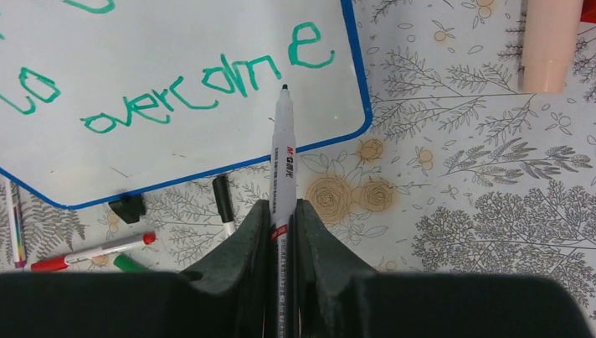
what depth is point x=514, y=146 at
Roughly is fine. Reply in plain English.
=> The camera sees point x=514, y=146 at a depth of 293 millimetres.
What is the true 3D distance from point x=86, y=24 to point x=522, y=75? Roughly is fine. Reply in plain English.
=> The actual distance between point x=86, y=24 and point x=522, y=75 is close to 309 millimetres.
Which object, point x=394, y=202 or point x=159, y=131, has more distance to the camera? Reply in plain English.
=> As for point x=394, y=202 and point x=159, y=131, the farther away is point x=394, y=202.
